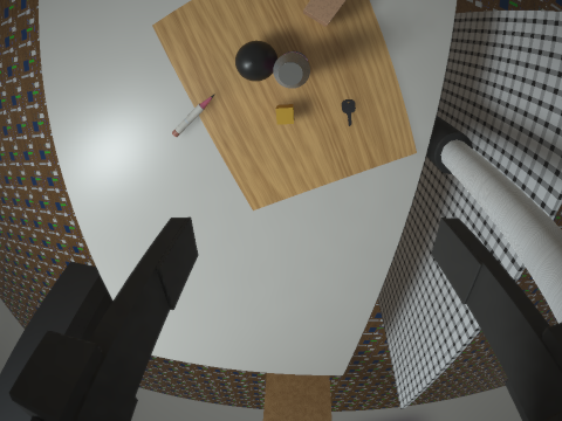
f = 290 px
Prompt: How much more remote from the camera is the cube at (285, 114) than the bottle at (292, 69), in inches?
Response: Approx. 5.6 inches.

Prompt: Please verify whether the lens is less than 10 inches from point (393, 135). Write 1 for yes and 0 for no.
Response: 0

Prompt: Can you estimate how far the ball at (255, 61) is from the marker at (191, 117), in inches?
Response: Approx. 6.7 inches.

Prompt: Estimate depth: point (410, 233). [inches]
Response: Approx. 42.4 inches.

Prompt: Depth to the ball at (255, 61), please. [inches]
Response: Approx. 15.3 inches.

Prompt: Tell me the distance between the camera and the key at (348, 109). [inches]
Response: Approx. 18.9 inches.

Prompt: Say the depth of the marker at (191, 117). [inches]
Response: Approx. 19.5 inches.

